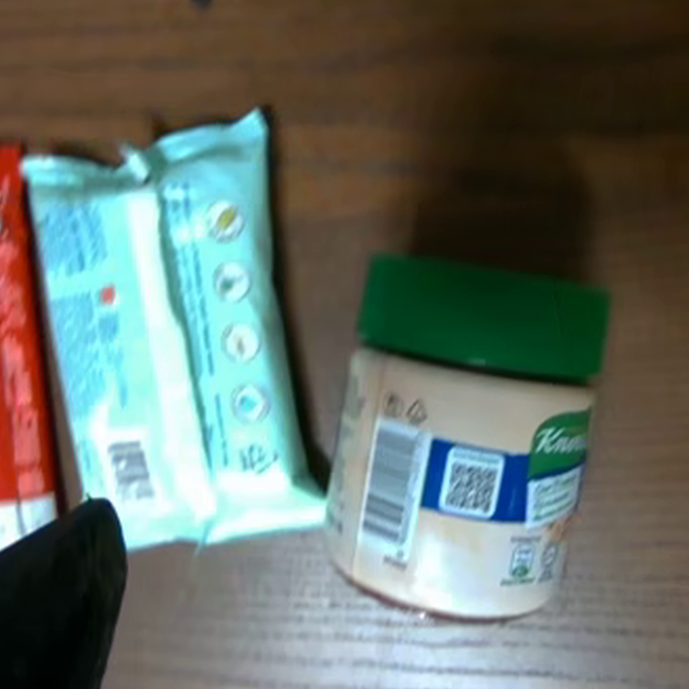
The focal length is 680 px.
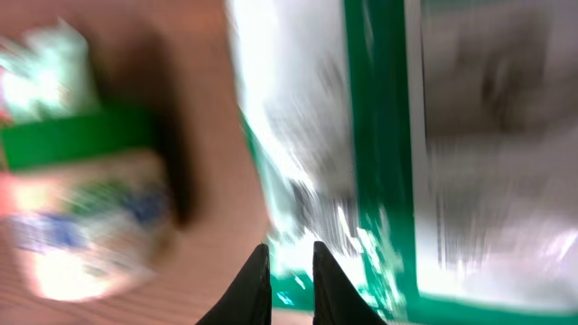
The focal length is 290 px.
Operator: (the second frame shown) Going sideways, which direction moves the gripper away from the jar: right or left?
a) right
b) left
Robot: a
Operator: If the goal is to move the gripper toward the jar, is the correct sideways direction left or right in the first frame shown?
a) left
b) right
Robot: b
